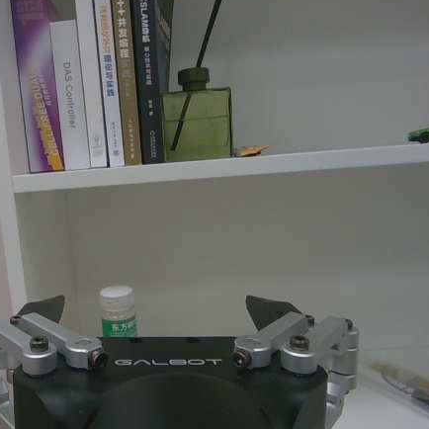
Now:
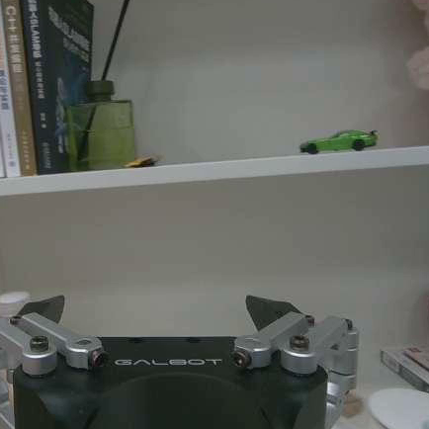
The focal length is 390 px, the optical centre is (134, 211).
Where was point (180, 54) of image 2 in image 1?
[260, 43]
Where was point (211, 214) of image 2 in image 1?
[288, 207]
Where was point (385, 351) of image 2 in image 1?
out of view
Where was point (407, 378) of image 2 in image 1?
out of view
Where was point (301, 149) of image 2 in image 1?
[411, 138]
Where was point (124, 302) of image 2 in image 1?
[196, 297]
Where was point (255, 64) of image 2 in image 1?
[337, 54]
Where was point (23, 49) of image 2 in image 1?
[131, 34]
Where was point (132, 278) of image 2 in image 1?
[206, 272]
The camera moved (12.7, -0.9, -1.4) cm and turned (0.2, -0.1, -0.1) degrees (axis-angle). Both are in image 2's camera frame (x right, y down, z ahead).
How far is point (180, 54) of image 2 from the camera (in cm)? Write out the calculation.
Same point in image 1: (260, 43)
Lens distortion: small
Corrected for the turn = (260, 43) rotated by (-0.2, 0.1, 0.1) degrees = (261, 45)
Disparity in x = 261 - 180 = 81 px
Pixels from centre = 261 - 134 = 127 px
Depth = (focal length × move right - pixels from centre × move ahead) / disparity = (390 × 12.7 - 127 × (-1.4)) / 81 = (4953 - (-177.8)) / 81 = 5130.8 / 81 = 63.3 cm
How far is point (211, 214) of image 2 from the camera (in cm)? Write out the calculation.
Same point in image 1: (288, 207)
Lens distortion: small
Corrected for the turn = (288, 207) rotated by (-0.2, 0.1, 0.1) degrees = (289, 209)
Disparity in x = 289 - 211 = 78 px
Pixels from centre = 289 - 134 = 155 px
Depth = (focal length × move right - pixels from centre × move ahead) / disparity = (390 × 12.7 - 155 × (-1.4)) / 78 = (4953 - (-217)) / 78 = 5170 / 78 = 66.3 cm
